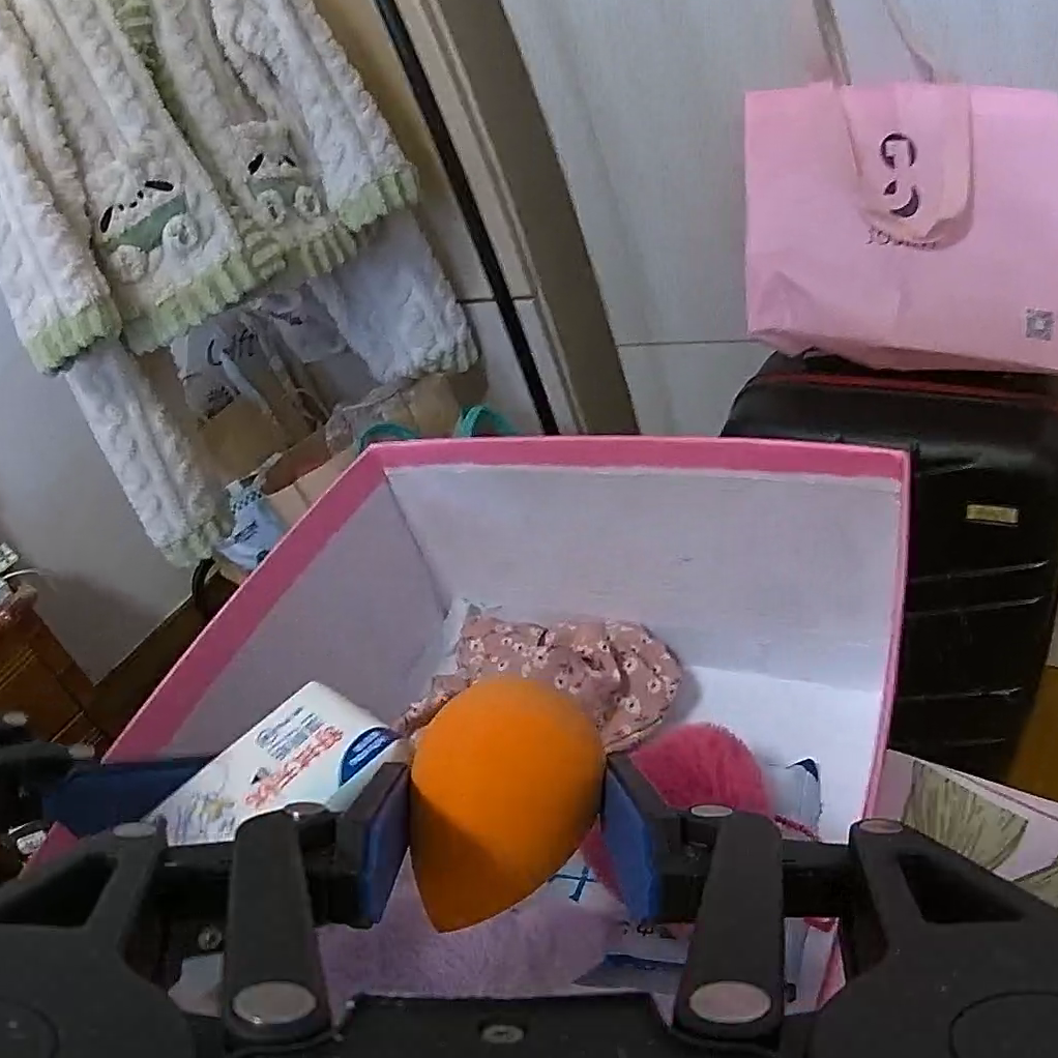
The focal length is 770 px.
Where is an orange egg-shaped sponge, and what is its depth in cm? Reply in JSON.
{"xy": [507, 767], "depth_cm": 13.0}
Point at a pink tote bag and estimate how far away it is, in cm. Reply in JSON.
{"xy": [910, 215], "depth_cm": 55.3}
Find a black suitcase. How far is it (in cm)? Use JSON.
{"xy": [991, 440], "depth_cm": 57.3}
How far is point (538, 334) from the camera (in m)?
1.16
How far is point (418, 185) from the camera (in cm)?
95.6
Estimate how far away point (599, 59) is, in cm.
69.0
